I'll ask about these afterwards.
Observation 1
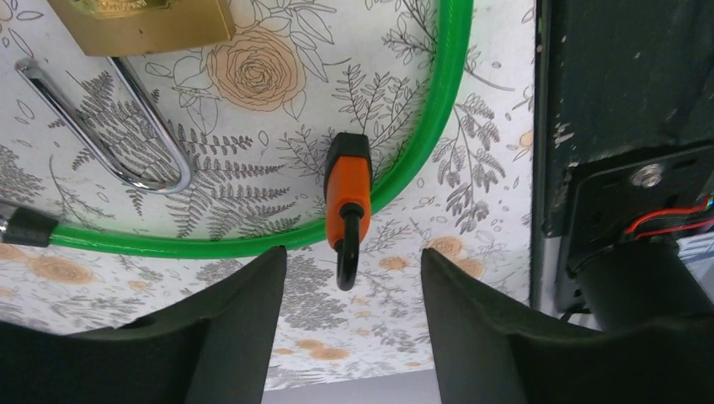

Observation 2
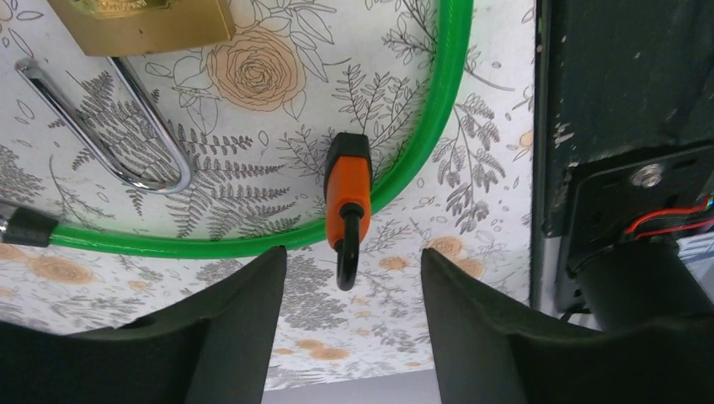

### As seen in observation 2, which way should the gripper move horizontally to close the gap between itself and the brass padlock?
left

